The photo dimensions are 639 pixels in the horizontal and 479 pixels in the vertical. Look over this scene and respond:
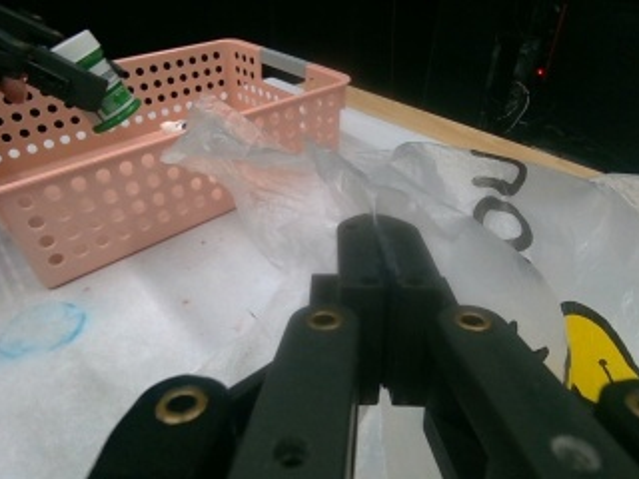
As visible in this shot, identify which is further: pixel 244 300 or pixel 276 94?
pixel 276 94

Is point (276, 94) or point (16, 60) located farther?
point (276, 94)

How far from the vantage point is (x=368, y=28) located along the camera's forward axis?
1.308m

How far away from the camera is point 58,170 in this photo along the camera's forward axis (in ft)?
0.866

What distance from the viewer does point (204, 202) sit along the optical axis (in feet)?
1.123

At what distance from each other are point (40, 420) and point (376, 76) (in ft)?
4.486

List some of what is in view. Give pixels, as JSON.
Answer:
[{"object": "bag", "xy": [474, 230]}]

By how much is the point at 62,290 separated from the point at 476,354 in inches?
12.15

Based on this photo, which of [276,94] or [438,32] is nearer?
[276,94]

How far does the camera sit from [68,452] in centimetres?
21.1

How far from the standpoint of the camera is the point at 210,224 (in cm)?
35.1

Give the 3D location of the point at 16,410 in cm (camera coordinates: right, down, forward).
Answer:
(-15.6, 8.8, 23.0)

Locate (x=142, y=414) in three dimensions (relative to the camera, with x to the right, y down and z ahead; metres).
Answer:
(-0.023, 0.023, 0.057)

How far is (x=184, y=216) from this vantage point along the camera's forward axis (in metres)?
0.338

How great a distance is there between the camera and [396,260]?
0.288 ft

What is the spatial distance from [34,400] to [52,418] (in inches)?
0.71

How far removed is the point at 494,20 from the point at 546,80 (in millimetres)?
451

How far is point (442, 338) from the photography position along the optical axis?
68 mm
